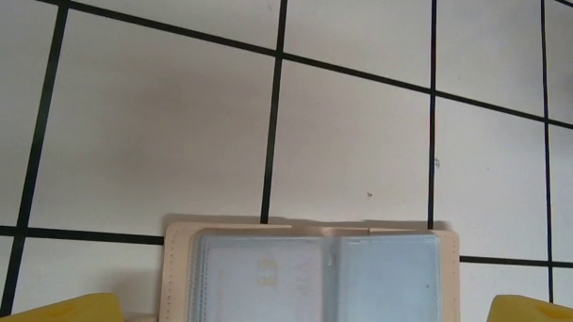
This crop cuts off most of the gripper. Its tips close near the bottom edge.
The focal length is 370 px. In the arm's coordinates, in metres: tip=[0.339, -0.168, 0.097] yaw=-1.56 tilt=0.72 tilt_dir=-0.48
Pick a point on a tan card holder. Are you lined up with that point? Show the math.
Tan card holder: at (229, 292)
Spot straight below the gripper: (234, 277)
Offset right in the image ≈ -0.002 m
Offset up in the image ≈ -0.007 m
Image right, in the arm's axes = (cos(yaw), sin(yaw)) = (cos(-1.56), sin(-1.56)) = (0.011, -1.000)
Image up, in the arm's axes = (-sin(yaw), cos(yaw)) = (1.000, 0.011)
Move = offset right × image right + offset up × image up = -0.002 × (0.011, -1.000) + (-0.007) × (1.000, 0.011) = (-0.007, 0.002) m
Goal = tip + move = (0.339, -0.168) + (-0.007, 0.002) = (0.332, -0.166) m
Length of the move = √((-0.007)² + 0.002²) = 0.007 m
Lined up (within 0.02 m)? 0.007 < 0.02, so yes
